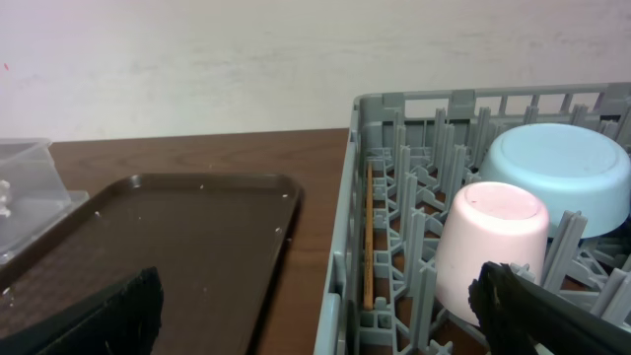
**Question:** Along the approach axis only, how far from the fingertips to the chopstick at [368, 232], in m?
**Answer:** ~0.207 meters

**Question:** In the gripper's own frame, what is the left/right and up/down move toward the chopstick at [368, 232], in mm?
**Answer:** 56 millimeters to the right; 120 millimeters down

